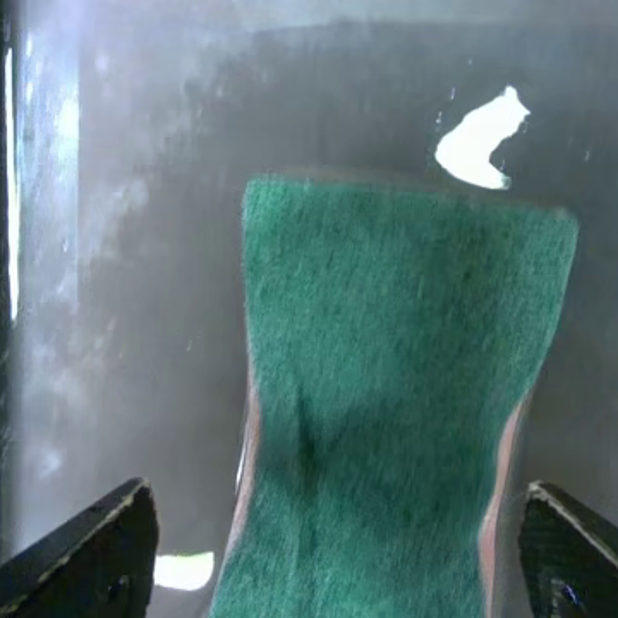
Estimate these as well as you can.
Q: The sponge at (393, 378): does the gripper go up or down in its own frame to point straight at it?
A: up
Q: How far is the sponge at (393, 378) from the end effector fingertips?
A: 25 millimetres
